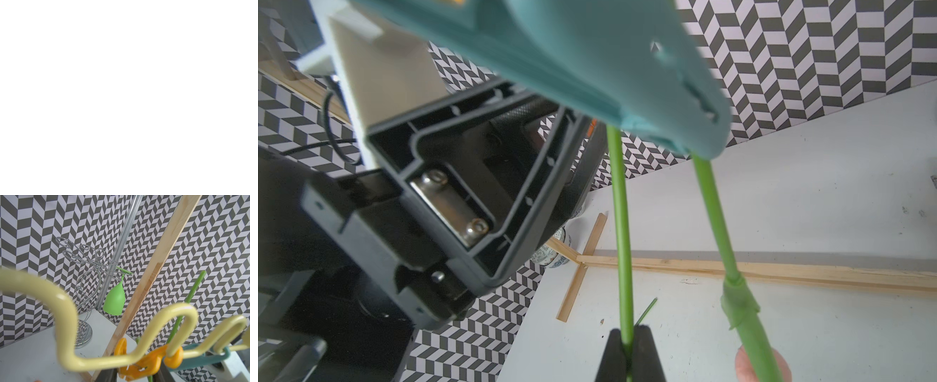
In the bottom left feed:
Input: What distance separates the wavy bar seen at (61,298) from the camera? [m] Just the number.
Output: 0.036
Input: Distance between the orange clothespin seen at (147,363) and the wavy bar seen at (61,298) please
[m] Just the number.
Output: 0.068
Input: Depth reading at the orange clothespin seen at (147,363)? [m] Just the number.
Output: 0.070
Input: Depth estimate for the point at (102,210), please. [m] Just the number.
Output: 0.407
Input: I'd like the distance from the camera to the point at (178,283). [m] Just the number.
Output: 0.509
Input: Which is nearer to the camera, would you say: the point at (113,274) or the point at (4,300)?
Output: point at (4,300)
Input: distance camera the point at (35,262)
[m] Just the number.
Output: 0.305
